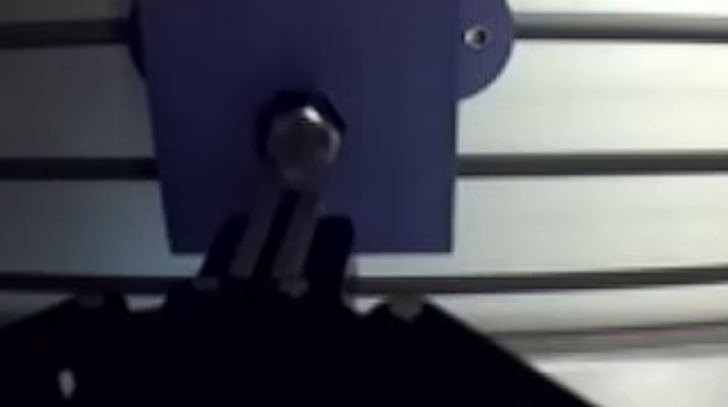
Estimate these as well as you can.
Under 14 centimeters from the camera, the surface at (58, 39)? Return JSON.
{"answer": false}
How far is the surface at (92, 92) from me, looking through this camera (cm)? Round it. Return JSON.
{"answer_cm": 28}
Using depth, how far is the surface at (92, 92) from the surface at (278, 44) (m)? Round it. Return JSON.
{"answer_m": 0.11}
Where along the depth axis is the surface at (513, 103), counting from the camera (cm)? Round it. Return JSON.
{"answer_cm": 28}
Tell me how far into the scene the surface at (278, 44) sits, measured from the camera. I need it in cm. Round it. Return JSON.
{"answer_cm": 20}
